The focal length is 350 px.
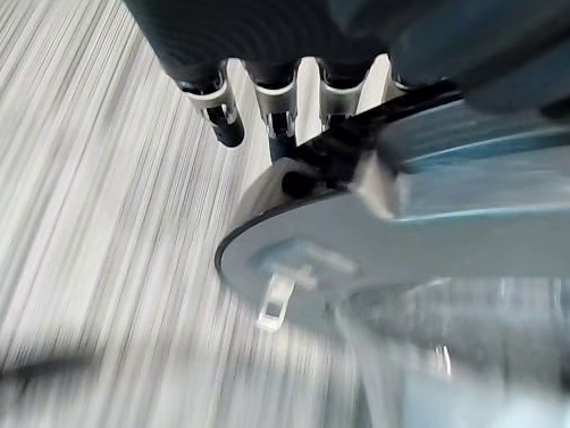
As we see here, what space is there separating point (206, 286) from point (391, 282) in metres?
0.434

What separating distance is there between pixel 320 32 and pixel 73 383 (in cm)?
51.6

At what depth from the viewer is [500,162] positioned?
0.075 meters

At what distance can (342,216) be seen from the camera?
4.13 inches

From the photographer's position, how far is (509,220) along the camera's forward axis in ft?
0.267

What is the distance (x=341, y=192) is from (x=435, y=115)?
0.103 ft

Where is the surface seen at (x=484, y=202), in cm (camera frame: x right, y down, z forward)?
(4.6, -0.3, 7.8)

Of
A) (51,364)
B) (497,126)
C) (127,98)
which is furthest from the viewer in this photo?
(127,98)

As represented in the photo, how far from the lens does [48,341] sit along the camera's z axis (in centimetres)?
44.1

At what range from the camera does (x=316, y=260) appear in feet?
0.442

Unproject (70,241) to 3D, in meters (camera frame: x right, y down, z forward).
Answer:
(-0.272, 0.036, 0.477)

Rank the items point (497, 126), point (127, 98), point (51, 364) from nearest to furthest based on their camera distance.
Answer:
point (497, 126) → point (51, 364) → point (127, 98)

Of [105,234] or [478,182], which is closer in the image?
[478,182]

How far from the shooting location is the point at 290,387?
53.5 centimetres

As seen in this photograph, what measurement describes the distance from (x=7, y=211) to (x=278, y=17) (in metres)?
0.518

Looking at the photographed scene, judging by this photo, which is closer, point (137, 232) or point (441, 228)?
point (441, 228)

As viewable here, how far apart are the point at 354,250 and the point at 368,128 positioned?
4.2 cm

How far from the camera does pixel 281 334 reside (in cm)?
55.1

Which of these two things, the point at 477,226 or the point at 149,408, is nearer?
the point at 477,226

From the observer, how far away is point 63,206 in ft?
1.586

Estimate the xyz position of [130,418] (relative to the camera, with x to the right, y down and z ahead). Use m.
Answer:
(-0.197, 0.261, 0.451)

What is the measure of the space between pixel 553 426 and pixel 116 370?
0.467 m

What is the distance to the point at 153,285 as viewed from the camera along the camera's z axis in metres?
0.500
